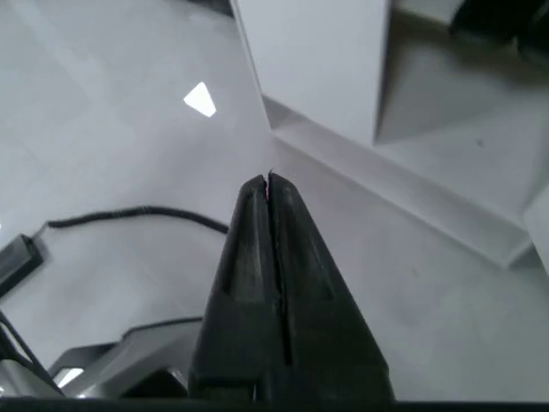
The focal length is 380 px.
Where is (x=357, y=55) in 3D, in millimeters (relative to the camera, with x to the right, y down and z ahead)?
(127, -234, 589)

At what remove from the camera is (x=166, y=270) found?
87.1 cm

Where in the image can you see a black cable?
[134, 213]

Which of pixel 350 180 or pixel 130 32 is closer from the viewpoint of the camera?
pixel 350 180

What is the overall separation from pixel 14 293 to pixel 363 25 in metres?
1.013

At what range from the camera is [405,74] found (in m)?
0.790

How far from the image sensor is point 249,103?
40.27 inches

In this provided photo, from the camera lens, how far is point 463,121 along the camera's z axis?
2.371 ft

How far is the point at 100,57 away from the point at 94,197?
56.2 centimetres

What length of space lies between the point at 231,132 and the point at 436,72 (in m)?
0.498

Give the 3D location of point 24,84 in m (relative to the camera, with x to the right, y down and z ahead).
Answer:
(-0.908, -0.444, 1.267)

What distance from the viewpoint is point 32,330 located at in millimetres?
862

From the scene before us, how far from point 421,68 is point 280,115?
0.323 meters

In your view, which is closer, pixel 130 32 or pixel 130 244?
pixel 130 244

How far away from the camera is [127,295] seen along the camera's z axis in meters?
0.861

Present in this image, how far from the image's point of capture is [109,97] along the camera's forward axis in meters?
1.151

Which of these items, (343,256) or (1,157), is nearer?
(343,256)

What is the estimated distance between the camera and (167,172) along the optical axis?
98.6 cm
